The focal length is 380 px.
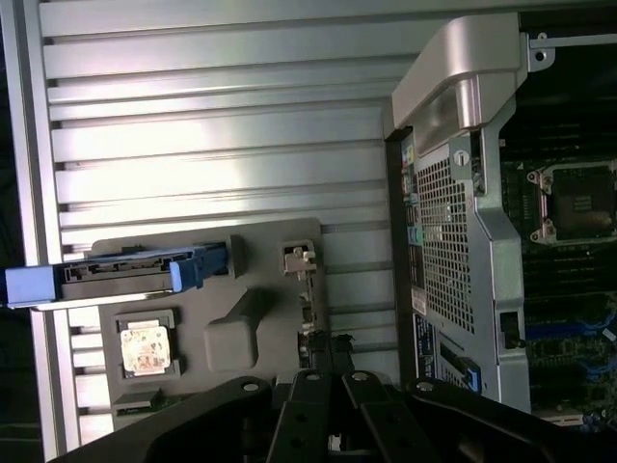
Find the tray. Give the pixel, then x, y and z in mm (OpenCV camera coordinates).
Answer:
[250,250], at (-55, 13, 363)

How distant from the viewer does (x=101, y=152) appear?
36.4 centimetres

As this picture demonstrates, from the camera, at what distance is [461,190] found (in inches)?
9.07

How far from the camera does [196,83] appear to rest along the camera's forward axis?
362 mm

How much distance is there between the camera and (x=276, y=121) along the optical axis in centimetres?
36.4

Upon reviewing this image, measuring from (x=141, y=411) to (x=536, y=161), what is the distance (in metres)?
0.426

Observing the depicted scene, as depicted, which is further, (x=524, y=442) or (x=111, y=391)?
(x=111, y=391)

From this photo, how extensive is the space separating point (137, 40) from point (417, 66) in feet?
0.894

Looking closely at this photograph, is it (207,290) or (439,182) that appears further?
(207,290)

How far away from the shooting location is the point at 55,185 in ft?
1.197

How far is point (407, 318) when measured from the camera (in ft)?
1.165

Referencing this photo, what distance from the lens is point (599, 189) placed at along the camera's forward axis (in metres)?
0.351

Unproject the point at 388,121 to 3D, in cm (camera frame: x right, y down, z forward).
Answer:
(7.1, -10.1, 33.2)

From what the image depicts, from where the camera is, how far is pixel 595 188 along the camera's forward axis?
35.1 centimetres

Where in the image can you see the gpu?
(305,289)

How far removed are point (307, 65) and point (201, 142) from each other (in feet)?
0.410

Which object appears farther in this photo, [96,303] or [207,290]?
[207,290]

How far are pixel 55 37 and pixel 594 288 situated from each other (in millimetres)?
568

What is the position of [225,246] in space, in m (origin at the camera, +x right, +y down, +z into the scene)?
(-0.070, 0.009, 0.324)
